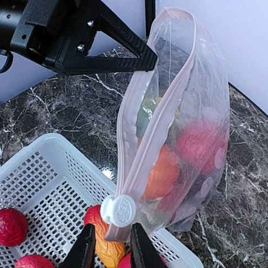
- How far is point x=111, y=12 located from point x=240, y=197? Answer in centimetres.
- 39.3 centimetres
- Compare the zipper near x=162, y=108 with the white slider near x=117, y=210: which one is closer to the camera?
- the white slider
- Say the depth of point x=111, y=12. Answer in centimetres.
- 13.0 centimetres
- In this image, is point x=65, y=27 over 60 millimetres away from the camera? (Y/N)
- Y
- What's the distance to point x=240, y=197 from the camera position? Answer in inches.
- 13.5 inches
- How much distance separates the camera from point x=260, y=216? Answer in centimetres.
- 31.6 centimetres
